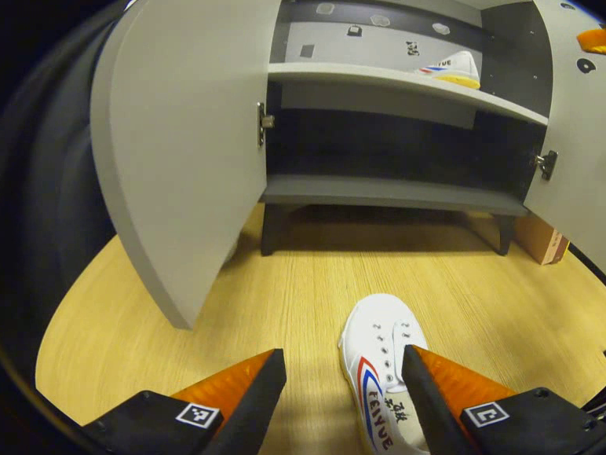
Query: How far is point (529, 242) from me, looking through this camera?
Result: 38.6 cm
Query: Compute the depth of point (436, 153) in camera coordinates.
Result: 52.3 cm
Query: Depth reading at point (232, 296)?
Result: 33.7 cm
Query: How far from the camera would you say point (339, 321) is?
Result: 29.5 cm
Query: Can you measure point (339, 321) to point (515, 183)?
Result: 43.8 cm
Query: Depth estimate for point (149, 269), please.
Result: 11.3 cm
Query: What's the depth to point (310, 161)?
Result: 46.4 cm
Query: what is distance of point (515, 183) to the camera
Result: 35.2 cm
